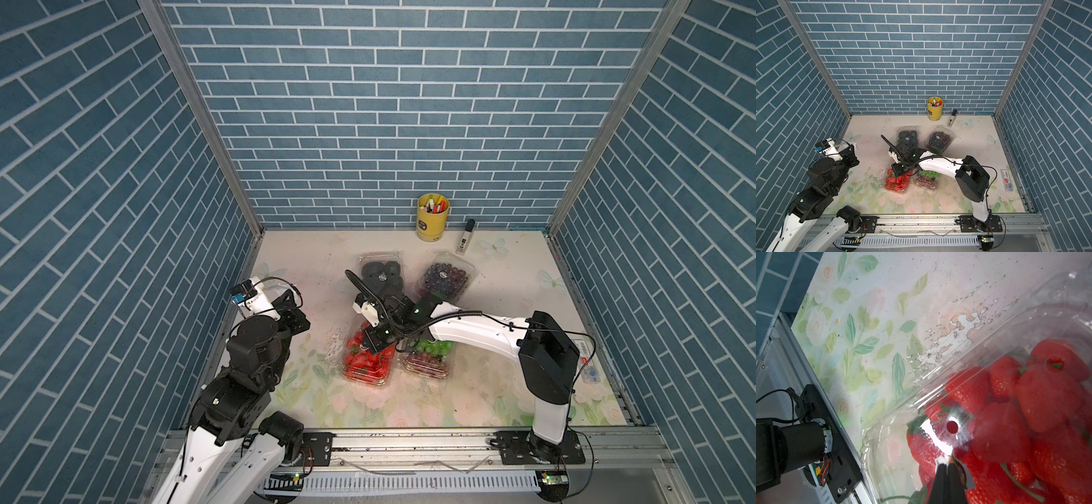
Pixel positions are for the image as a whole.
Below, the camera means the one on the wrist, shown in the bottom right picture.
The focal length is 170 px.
Which way should I jog the tool to line it up with the strawberry box at (1037, 401), left or right?
a. right b. left
a
Along the gripper's pointing direction, how far is the fingertip plane from the strawberry box at (1037, 401)?
a. 8mm b. 28mm c. 15mm
b
In the gripper's own coordinates, how far up or down is the strawberry box at (1037, 401) from its approach axis?
a. 25mm up b. 25mm down
a
